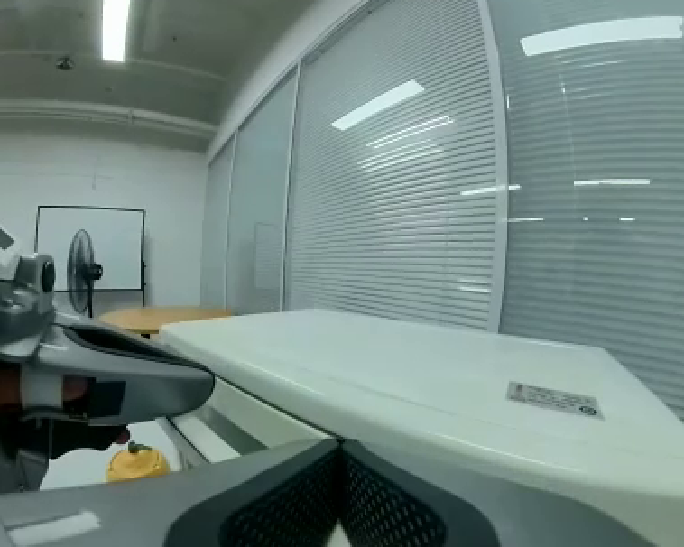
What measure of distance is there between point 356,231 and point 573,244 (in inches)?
27.37

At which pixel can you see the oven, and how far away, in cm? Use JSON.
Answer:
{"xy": [453, 381], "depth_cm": 14.0}

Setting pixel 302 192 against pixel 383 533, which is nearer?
pixel 383 533

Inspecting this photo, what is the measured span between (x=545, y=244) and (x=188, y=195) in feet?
11.48

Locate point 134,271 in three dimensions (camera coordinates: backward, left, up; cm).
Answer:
(-251.1, 222.1, 7.1)

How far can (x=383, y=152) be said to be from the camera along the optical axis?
926mm

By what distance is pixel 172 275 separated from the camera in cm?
283.7

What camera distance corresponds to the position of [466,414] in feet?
0.36

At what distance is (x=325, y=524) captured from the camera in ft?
0.26

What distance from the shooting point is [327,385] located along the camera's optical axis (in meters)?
0.14

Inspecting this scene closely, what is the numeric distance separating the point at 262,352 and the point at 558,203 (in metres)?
0.67

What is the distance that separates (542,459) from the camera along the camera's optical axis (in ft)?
0.26

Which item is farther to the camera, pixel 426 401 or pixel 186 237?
pixel 186 237

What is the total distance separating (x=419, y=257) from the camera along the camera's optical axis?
79.5 centimetres

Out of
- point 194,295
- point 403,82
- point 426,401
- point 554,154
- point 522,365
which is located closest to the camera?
point 426,401

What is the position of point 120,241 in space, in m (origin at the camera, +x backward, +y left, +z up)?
(-2.428, 2.344, 0.403)

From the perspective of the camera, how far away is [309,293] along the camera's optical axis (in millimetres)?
1234
